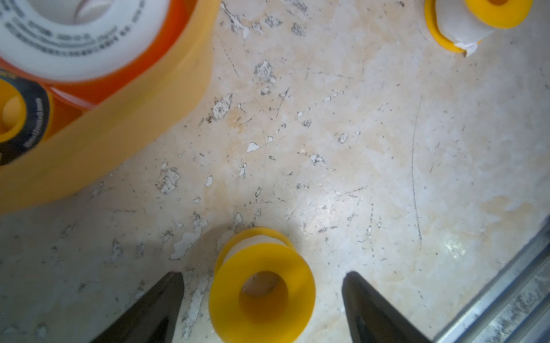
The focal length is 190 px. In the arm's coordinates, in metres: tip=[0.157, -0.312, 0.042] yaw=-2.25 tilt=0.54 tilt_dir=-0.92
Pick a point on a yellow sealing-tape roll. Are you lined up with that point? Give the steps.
Yellow sealing-tape roll: pixel (251, 317)
Going straight down, the gripper lands at: (265, 276)
Offset right in the image ≈ -0.007 m
Offset up in the image ≈ -0.023 m
Image right, in the arm's axes = (cos(yaw), sin(yaw)) = (cos(-2.25), sin(-2.25)) = (-0.628, -0.778)
Image up, in the arm's axes = (-sin(yaw), cos(yaw)) = (0.778, -0.628)
Move = offset right * image right + offset up * image up = -0.007 * (-0.628, -0.778) + (-0.023) * (0.778, -0.628) = (-0.013, 0.020) m
Target = tip + move = (0.157, -0.312) + (-0.013, 0.020) = (0.144, -0.292) m
Length of the move = sqrt((-0.013)^2 + 0.020^2) = 0.024 m
Lined up (within 0.02 m)? 0.024 >= 0.02, so no
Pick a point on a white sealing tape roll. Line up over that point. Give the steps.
White sealing tape roll: pixel (60, 49)
Going straight down, the gripper lands at: (265, 276)
Offset right in the image ≈ -0.074 m
Offset up in the image ≈ 0.087 m
Image right, in the arm's axes = (cos(yaw), sin(yaw)) = (cos(-2.25), sin(-2.25)) = (-0.628, -0.778)
Image up, in the arm's axes = (-sin(yaw), cos(yaw)) = (0.778, -0.628)
Move = offset right * image right + offset up * image up = -0.074 * (-0.628, -0.778) + 0.087 * (0.778, -0.628) = (0.114, 0.003) m
Target = tip + move = (0.157, -0.312) + (0.114, 0.003) = (0.271, -0.309) m
Length of the move = sqrt(0.114^2 + 0.003^2) = 0.114 m
Already lined up (within 0.02 m)? 0.114 >= 0.02, so no
